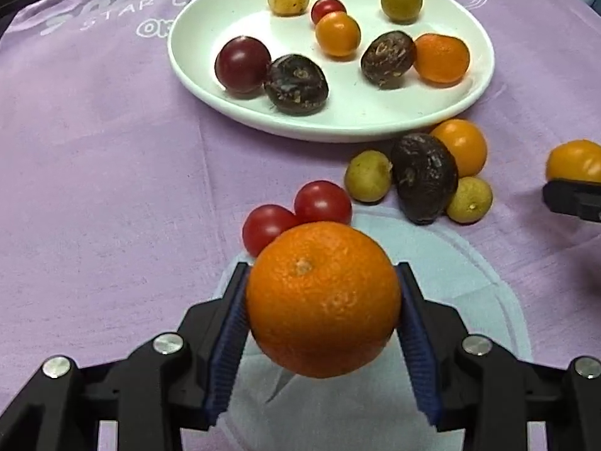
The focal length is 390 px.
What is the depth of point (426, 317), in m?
0.089
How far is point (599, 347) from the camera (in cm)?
15.3
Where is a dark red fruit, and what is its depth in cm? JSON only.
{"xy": [243, 64], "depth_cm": 23.9}
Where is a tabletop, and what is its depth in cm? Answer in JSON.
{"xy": [38, 182], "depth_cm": 21.5}
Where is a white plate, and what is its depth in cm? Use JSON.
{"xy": [208, 25], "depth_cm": 30.9}
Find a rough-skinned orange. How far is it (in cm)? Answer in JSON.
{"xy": [325, 300], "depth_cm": 8.9}
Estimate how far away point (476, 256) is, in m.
0.195
